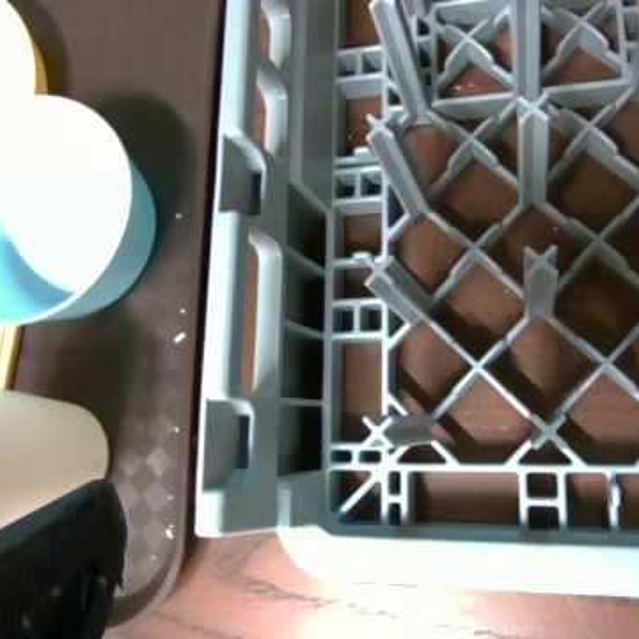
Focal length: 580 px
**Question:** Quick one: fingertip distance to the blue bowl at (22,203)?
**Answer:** 12.9 in

